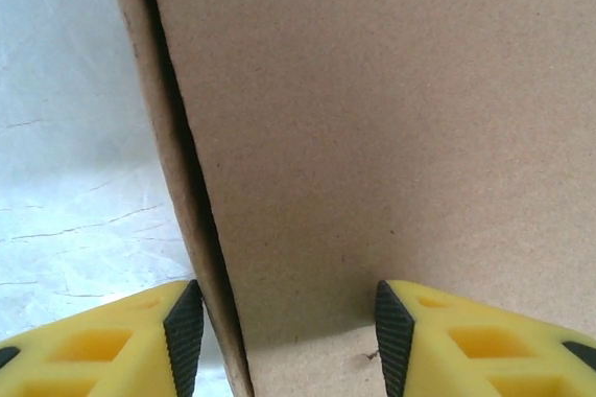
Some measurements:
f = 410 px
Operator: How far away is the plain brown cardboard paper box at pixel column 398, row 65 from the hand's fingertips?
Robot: 59 millimeters
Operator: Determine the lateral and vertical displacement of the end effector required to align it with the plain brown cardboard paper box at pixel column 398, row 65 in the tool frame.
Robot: right 25 millimeters, up 48 millimeters
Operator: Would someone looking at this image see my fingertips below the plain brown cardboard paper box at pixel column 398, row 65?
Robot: yes
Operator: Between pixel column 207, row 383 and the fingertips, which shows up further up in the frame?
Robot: the fingertips
